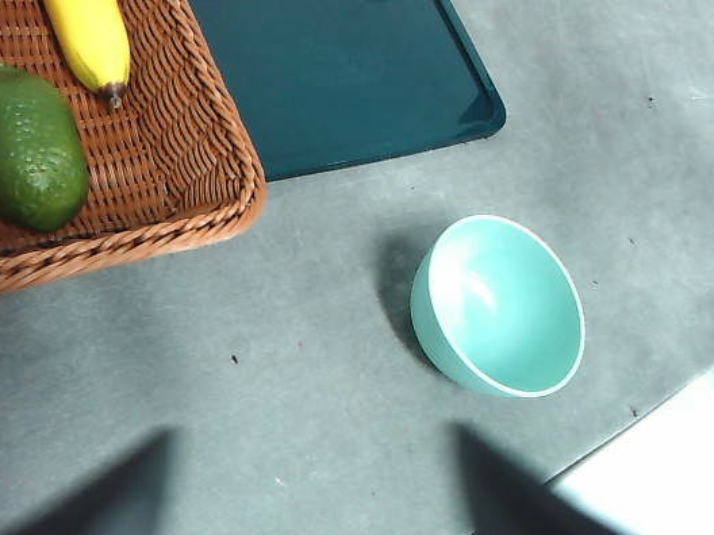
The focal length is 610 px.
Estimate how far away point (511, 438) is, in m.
0.423
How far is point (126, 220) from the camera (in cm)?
34.8
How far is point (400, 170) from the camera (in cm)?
46.6
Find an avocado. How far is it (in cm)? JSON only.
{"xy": [23, 147], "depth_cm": 28.4}
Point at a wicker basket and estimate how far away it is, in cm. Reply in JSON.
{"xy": [199, 226], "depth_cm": 31.1}
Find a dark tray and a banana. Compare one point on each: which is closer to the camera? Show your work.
Dark tray: at (340, 69), depth ≈ 47.1 cm
Banana: at (84, 24), depth ≈ 33.6 cm
Depths: 33.6 < 47.1
Closer to the camera: banana
